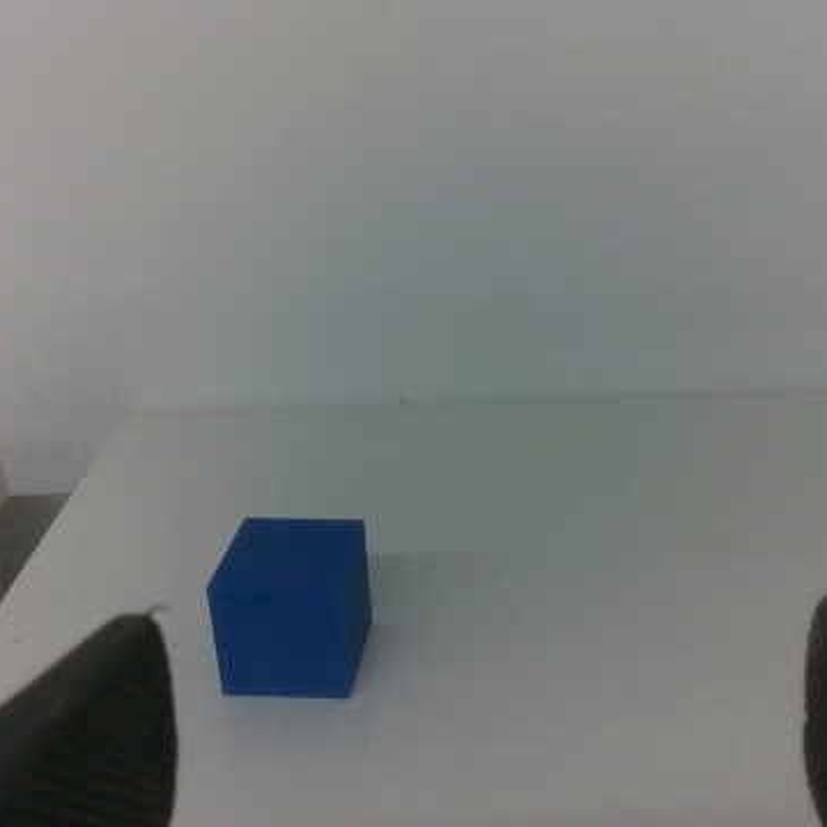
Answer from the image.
[request] Tell me the sideways distance I'd have to cover to line up with the blue cube. Spell it out.
[reply] left by sixty-five millimetres
[request] How far is the blue cube in front of your fingers, counting only the direction they point? Spell it out.
[reply] two hundred thirty-two millimetres
